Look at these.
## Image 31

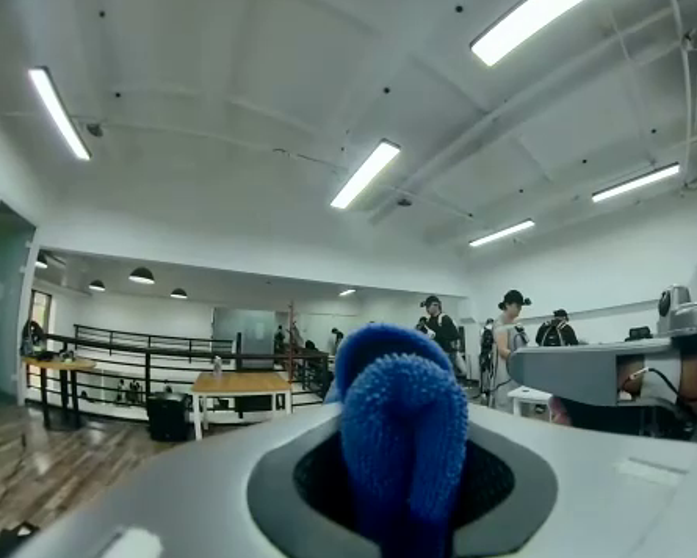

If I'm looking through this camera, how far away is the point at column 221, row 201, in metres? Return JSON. {"result_m": 3.42}
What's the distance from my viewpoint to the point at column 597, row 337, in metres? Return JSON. {"result_m": 2.62}
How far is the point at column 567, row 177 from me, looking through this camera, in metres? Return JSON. {"result_m": 2.39}
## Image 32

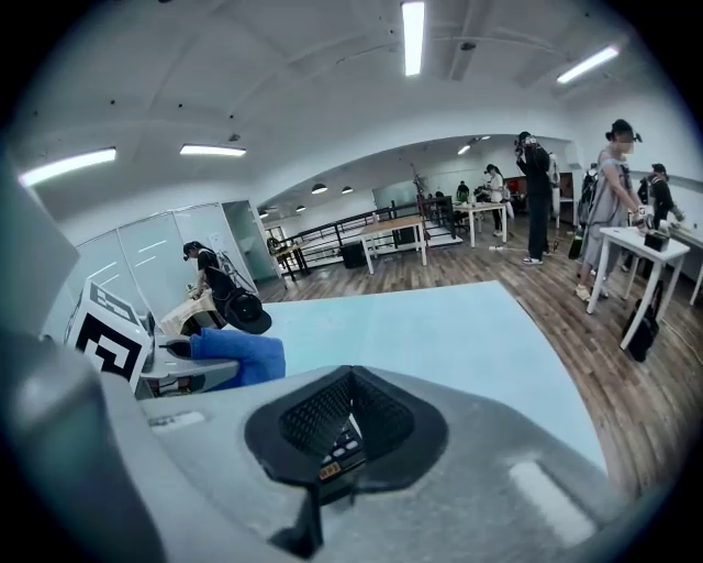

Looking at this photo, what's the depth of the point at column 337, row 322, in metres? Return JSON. {"result_m": 0.55}
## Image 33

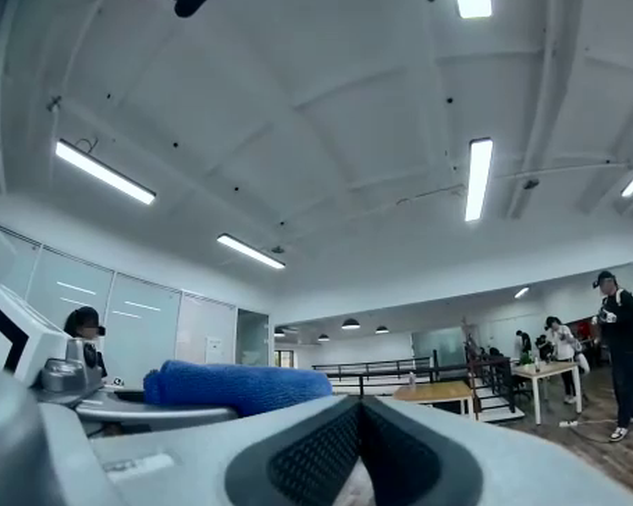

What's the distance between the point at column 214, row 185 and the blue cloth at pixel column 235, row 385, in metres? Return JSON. {"result_m": 3.48}
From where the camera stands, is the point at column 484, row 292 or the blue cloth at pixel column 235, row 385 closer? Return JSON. {"result": "blue cloth at pixel column 235, row 385"}
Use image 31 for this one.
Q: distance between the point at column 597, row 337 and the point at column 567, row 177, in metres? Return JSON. {"result_m": 2.82}
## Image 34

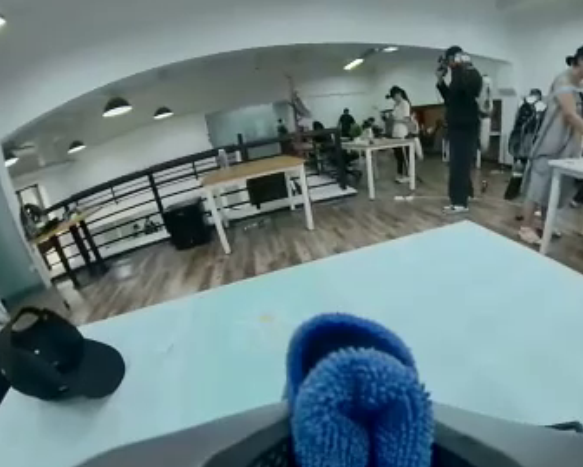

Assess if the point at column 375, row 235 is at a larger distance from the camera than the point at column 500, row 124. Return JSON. {"result": false}
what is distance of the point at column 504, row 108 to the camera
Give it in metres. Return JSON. {"result_m": 3.85}
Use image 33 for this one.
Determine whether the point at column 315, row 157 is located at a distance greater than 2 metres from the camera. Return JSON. {"result": true}
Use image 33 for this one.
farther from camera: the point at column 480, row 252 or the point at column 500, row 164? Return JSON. {"result": "point at column 480, row 252"}
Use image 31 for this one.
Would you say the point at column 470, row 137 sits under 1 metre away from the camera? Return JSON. {"result": false}
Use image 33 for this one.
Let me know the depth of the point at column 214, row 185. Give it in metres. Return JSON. {"result_m": 3.09}
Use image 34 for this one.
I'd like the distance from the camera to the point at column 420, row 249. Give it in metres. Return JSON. {"result_m": 0.55}
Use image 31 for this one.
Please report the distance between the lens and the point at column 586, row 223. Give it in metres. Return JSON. {"result_m": 2.87}
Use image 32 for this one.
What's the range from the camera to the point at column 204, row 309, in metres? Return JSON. {"result_m": 1.76}
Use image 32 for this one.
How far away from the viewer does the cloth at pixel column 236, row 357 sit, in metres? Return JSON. {"result_m": 0.17}
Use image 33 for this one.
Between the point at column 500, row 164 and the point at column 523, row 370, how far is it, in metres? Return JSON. {"result_m": 3.14}
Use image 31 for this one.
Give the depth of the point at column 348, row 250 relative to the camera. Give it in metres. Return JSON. {"result_m": 4.24}
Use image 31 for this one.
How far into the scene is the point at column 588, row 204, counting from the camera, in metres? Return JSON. {"result_m": 2.64}
